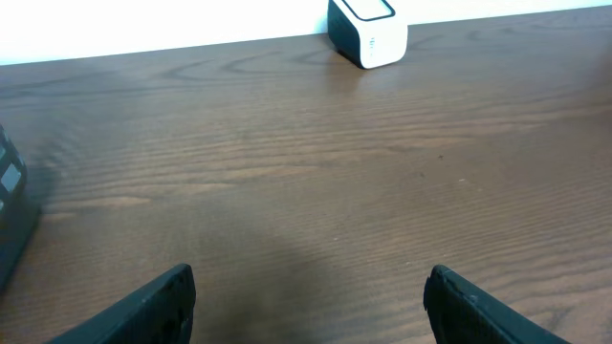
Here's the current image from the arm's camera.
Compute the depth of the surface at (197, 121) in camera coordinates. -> ~37.2 cm
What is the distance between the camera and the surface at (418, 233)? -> ~25.9 cm
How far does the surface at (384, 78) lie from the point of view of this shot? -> ~45.2 cm
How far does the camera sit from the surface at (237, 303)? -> ~21.6 cm
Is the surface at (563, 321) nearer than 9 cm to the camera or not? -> no
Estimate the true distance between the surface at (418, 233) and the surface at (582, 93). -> ~37.2 cm
